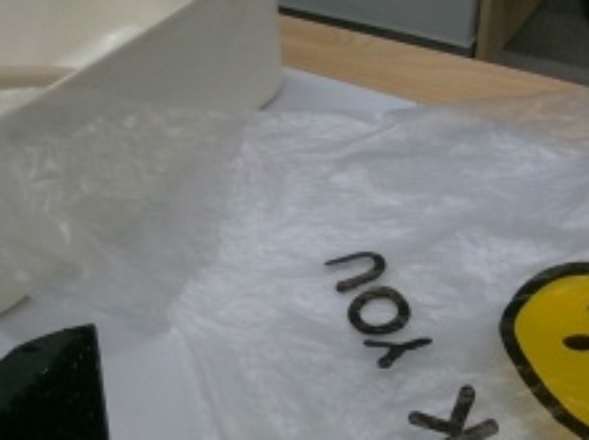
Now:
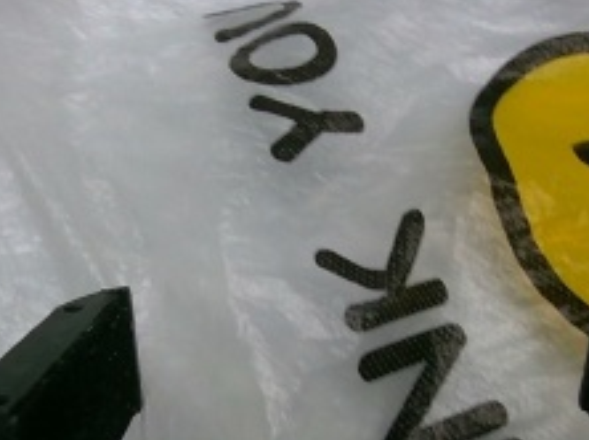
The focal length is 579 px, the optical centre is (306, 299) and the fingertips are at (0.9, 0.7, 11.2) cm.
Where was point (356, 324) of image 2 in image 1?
out of view
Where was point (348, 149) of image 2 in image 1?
[422, 354]
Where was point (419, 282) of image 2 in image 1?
[475, 424]
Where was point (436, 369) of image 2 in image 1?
out of view
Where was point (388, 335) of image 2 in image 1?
out of view
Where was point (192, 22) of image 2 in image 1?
[317, 270]
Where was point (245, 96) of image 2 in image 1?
[360, 338]
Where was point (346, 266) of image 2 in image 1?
[428, 421]
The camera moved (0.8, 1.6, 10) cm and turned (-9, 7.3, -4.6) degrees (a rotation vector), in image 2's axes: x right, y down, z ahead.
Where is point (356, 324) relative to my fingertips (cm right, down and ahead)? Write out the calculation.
Same point in image 1: out of view, so can't triangulate
Depth ≈ 12.4 cm
Right of the camera = (x - centre x) · depth / focal length = (356 - 306) · 12.4 / 579 = 1.1 cm
Down from the camera = (y - centre y) · depth / focal length = (324 - 299) · 12.4 / 579 = 0.5 cm
From the fingertips = (right, down, depth) - fingertips = (1.1, 0.5, 12.4) - (0.9, 0.7, 11.2) = (0.2, -0.2, 1.2) cm
Would closing now pinch that exact spot? maybe
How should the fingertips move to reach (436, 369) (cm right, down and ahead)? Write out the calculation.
Same point in image 1: out of view, so can't triangulate
Depth ≈ 12.0 cm
Right of the camera = (x - centre x) · depth / focal length = (436 - 306) · 12.0 / 579 = 2.7 cm
Down from the camera = (y - centre y) · depth / focal length = (369 - 299) · 12.0 / 579 = 1.5 cm
From the fingertips = (right, down, depth) - fingertips = (2.7, 1.5, 12.0) - (0.9, 0.7, 11.2) = (1.8, 0.8, 0.8) cm
Would closing now pinch that exact spot? yes
